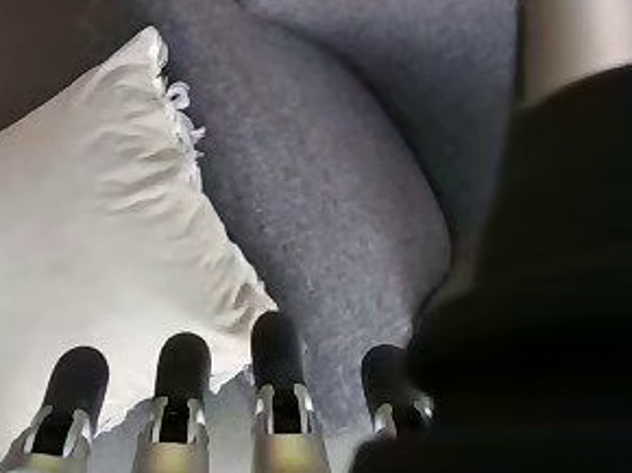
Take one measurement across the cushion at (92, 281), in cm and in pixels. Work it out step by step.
Real size ≈ 33.8 cm
Opposite edges: (24, 121), (142, 398)
Apparent size = √((142 − 24)² + (398 − 121)²) = 301 px
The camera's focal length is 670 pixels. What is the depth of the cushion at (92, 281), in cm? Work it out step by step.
Distance from the camera = focal length × real size ÷ apparent size = 670 × 33.8 ÷ 301 = 75.2 cm
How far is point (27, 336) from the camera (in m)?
0.73
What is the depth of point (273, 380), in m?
0.14
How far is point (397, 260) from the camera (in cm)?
92.3
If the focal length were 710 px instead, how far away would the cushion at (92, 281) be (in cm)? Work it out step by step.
Distance from the camera = focal length × real size ÷ apparent size = 710 × 33.8 ÷ 301 = 79.7 cm
